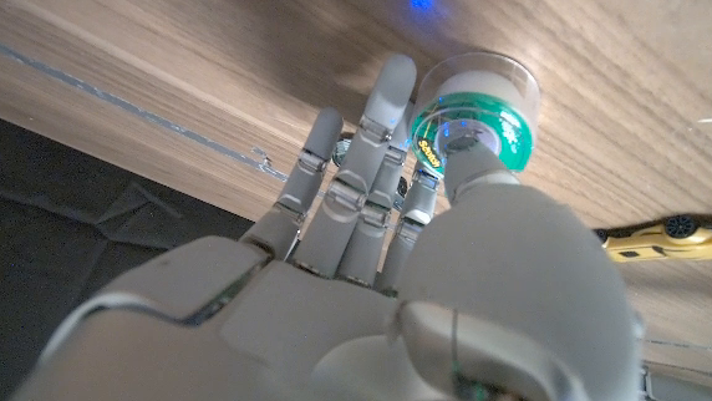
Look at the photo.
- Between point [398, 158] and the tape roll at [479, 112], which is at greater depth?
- point [398, 158]
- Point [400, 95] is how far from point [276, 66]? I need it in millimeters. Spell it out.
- eighty-four millimetres
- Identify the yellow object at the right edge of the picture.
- a toy car
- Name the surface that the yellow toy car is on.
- a wood-grain surface
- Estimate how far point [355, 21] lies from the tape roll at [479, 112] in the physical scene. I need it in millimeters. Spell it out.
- sixty-four millimetres
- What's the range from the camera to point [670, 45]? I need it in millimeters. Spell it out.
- eighty-eight millimetres
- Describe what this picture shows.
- A grey robotic hand reaches over a wood-grain surface beside a roll of Scotch tape, with a yellow toy car off to the right.
